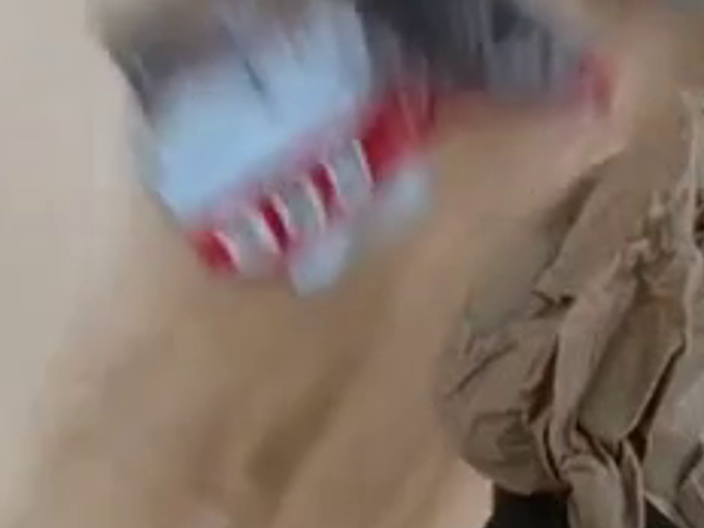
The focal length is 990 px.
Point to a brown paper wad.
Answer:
(641, 347)

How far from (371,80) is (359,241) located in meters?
0.03

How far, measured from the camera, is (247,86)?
173mm

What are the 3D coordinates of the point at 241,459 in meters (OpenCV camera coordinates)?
(-0.018, 0.034, 0.170)

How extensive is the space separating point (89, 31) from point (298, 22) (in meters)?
0.03

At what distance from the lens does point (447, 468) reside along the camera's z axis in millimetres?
177

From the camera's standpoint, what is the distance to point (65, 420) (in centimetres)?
16.5

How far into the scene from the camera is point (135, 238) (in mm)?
168

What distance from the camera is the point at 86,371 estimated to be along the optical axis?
166 mm

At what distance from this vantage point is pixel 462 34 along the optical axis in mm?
181

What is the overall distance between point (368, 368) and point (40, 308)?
0.05 m

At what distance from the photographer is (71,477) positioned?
16.4 cm

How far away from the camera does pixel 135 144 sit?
16.9 centimetres

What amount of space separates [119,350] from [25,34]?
0.05 meters

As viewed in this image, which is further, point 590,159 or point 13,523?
point 590,159

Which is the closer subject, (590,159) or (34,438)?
(34,438)

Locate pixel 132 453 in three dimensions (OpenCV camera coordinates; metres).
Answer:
(-0.036, 0.032, 0.166)
